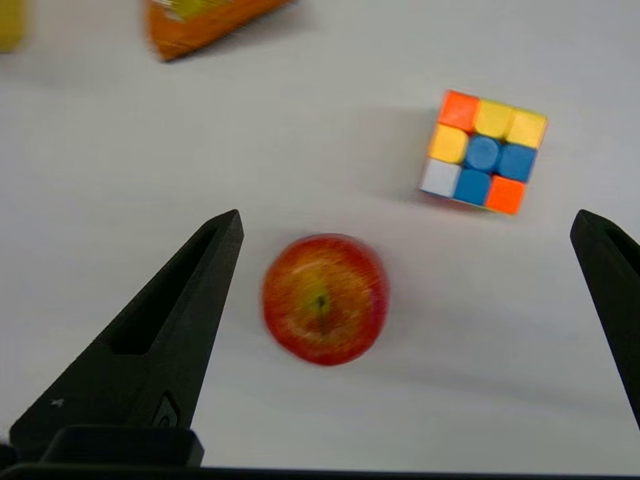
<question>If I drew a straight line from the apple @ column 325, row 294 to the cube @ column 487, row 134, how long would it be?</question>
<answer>13.2 centimeters.</answer>
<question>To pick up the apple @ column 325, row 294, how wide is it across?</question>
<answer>7.6 centimeters.</answer>
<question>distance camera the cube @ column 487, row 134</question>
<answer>24.7 centimeters.</answer>
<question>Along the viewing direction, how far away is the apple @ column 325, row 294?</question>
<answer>25.5 centimeters.</answer>
